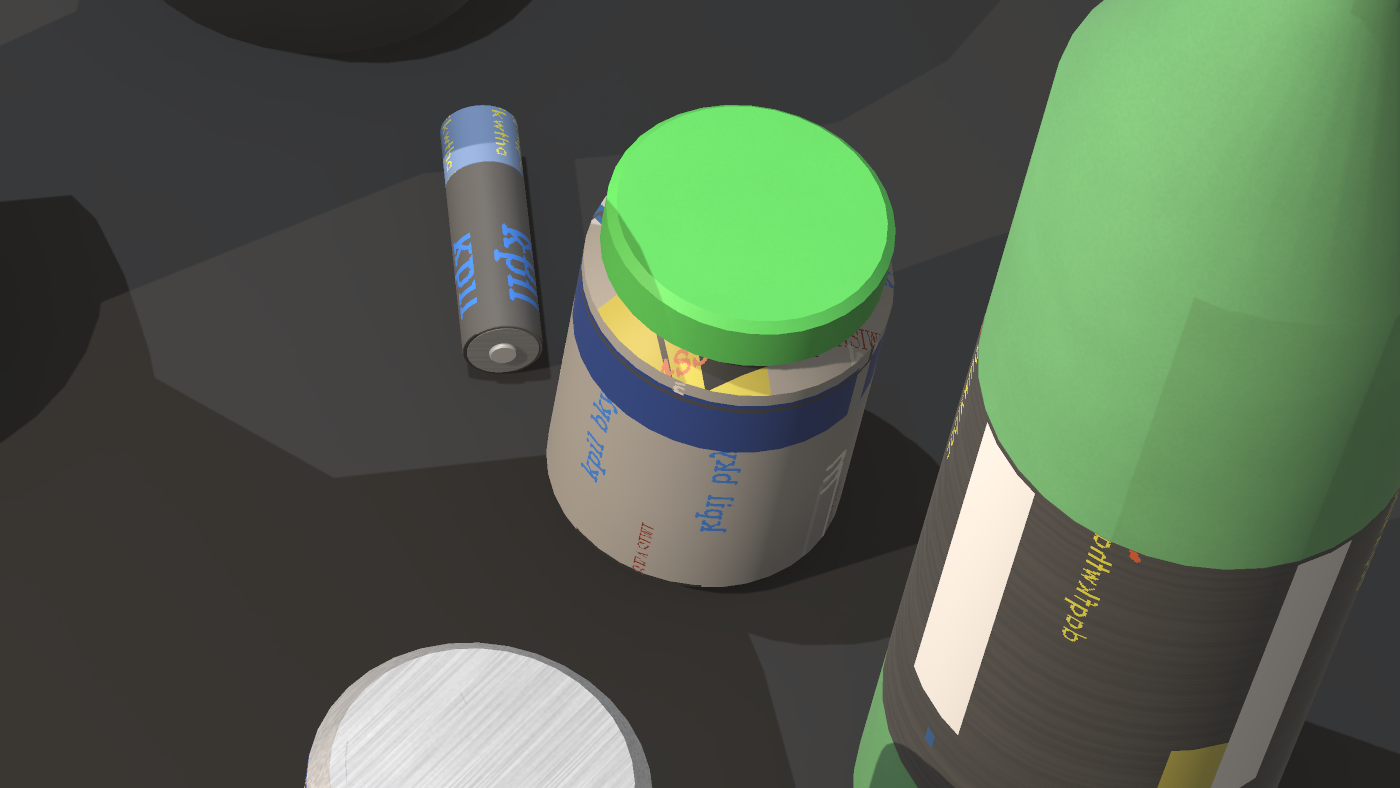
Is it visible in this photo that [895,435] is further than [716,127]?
Yes

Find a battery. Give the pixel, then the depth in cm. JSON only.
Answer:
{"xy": [491, 240], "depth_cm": 121.1}

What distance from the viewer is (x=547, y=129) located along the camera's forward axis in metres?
1.26

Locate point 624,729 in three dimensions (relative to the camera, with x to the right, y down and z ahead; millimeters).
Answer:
(-14, 64, 1014)

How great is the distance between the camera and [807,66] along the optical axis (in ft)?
4.20

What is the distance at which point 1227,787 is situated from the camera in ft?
3.56

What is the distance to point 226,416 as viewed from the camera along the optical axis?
1.19 meters

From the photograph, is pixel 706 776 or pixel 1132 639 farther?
pixel 706 776

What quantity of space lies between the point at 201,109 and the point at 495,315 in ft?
0.32

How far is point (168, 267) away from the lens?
1.22 metres

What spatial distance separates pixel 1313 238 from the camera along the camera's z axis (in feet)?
3.10

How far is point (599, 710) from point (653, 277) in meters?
0.13

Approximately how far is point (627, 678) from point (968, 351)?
0.13 meters

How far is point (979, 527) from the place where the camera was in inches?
41.09

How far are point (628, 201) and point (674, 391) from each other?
0.04m

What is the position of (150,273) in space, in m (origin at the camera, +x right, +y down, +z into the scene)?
(-0.126, -0.028, 1.215)

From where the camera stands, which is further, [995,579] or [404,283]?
[404,283]

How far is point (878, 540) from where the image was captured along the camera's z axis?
3.930ft
